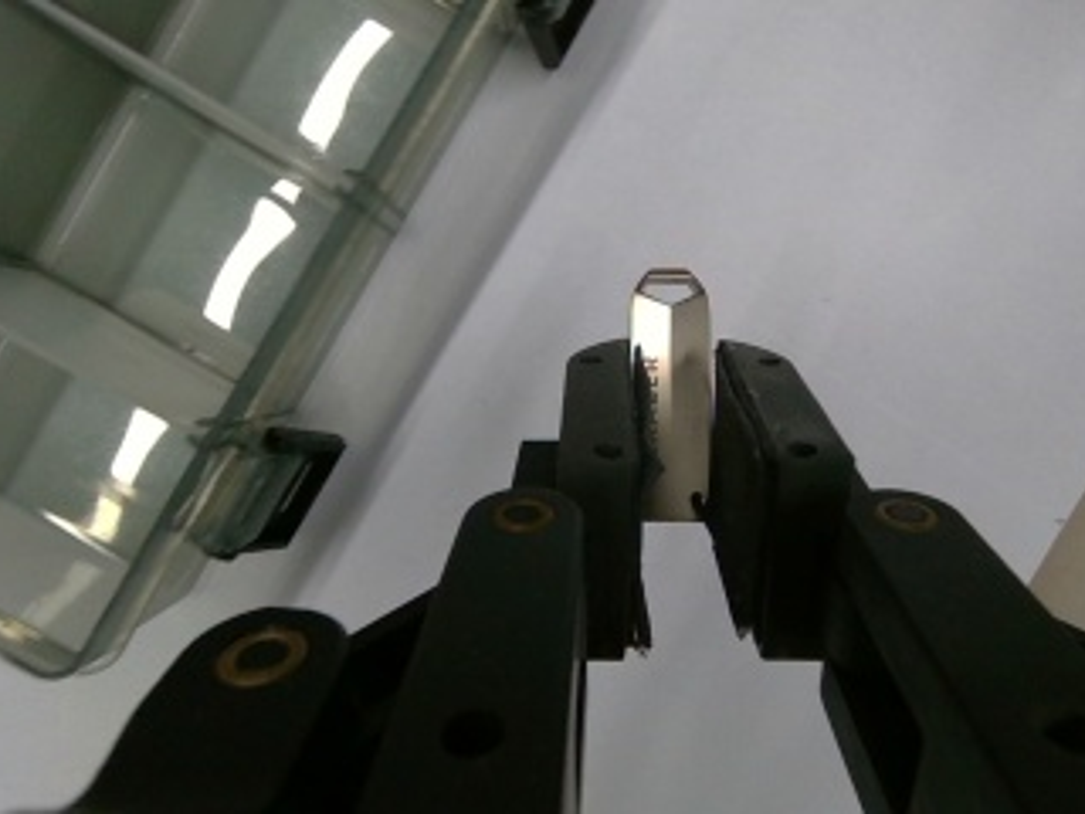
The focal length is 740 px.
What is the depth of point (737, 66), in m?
0.17
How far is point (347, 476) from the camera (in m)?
0.17
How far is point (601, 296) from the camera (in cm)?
16.7
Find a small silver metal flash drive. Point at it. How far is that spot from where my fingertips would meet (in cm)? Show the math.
Where the fingertips would meet: at (690, 456), depth ~ 11.4 cm
Small silver metal flash drive: at (669, 296), depth ~ 10.4 cm
Ahead = object depth - fingertip depth = 10.4 - 11.4 = -1.0 cm
Right of the fingertips ~ -0.4 cm
Down from the fingertips ~ -2.3 cm
Total distance = sqrt(ahead**2 + right**2 + down**2) = sqrt((-1.0)**2 + (-0.4)**2 + (-2.3)**2) = 2.5 cm
